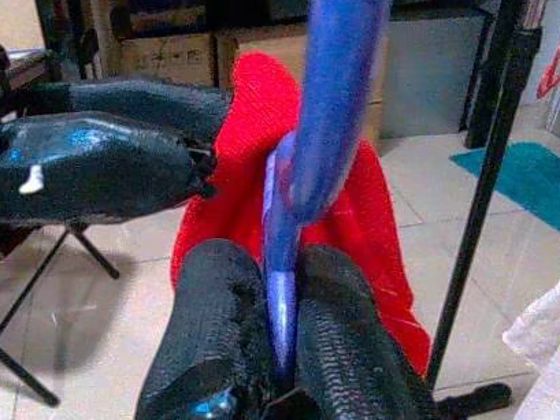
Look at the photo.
**Question:** Say which is nearer to the lens: pixel (x=193, y=315) or pixel (x=11, y=145).
**Answer:** pixel (x=193, y=315)

**Question:** How far away from the viewer does pixel (x=484, y=188) sit? Spell it out.
**Answer:** seventy-seven centimetres

**Question:** farther from camera: pixel (x=222, y=260) or pixel (x=175, y=197)?
**Answer:** pixel (x=175, y=197)

**Question:** Depth comparison between pixel (x=314, y=56) and pixel (x=138, y=133): which is farther?
**Answer:** pixel (x=138, y=133)

